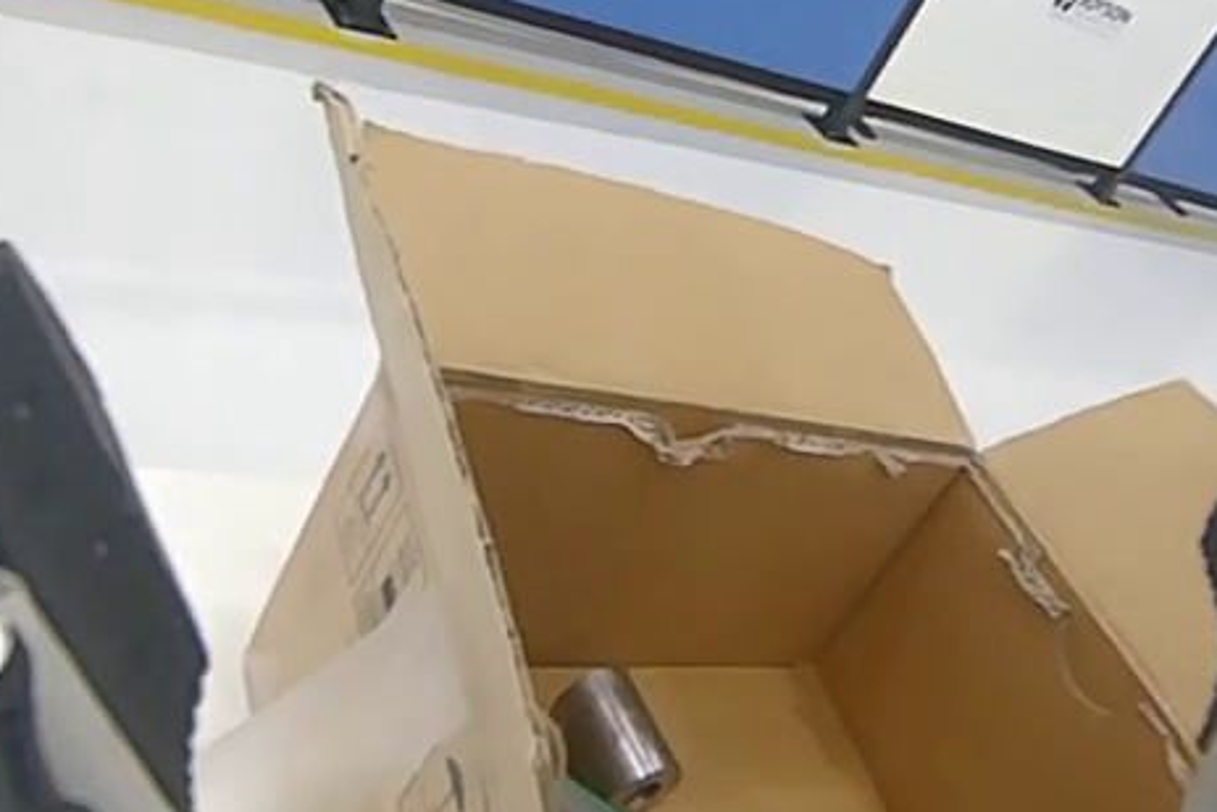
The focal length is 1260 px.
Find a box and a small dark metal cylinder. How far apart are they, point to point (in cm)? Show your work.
Box: at (734, 568), depth: about 59.2 cm
Small dark metal cylinder: at (616, 731), depth: about 52.7 cm
Difference in the image plane: about 7.6 cm
Depth difference = 59.2 - 52.7 = 6.5 cm
Distance = sqrt(difference in the image plane^2 + depth difference^2) = sqrt(7.6^2 + 6.5^2) = 10.0 cm
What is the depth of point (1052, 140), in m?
3.999
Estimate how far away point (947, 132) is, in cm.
385.6
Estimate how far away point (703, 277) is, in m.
0.585
